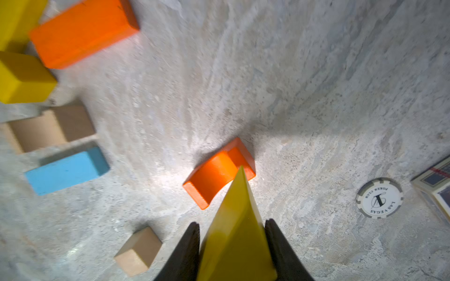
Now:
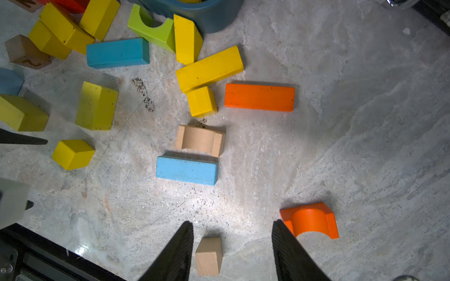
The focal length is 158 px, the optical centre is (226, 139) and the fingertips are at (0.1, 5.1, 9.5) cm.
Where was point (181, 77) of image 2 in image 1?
out of view
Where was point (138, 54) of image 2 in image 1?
out of view
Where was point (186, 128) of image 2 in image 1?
[13, 124]
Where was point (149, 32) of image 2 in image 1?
out of view
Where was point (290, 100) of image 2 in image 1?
[118, 8]
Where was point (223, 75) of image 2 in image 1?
[17, 24]
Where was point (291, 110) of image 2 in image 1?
[138, 26]
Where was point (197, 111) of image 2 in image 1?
[4, 97]
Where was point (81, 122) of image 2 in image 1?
out of view
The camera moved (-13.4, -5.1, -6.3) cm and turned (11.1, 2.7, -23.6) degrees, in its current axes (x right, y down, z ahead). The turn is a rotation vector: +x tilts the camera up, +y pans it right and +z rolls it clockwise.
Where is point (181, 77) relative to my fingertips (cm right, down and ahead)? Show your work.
Same point in image 1: out of view, so can't triangulate
Depth ≈ 21.7 cm
Right of the camera ≈ -6.2 cm
Down from the camera ≈ -7.9 cm
From the fingertips = (right, down, depth) - fingertips = (-6.2, -7.9, 21.7) - (0.1, 5.1, 9.5) = (-6.3, -13.0, 12.2) cm
If I closed now, would that point be between the fingertips? no
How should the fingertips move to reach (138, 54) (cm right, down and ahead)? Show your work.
Same point in image 1: out of view, so can't triangulate
Depth ≈ 22.3 cm
Right of the camera ≈ -12.5 cm
Down from the camera ≈ -11.2 cm
From the fingertips = (right, down, depth) - fingertips = (-12.5, -11.2, 22.3) - (0.1, 5.1, 9.5) = (-12.6, -16.3, 12.8) cm
If I closed now, would that point be between the fingertips? no
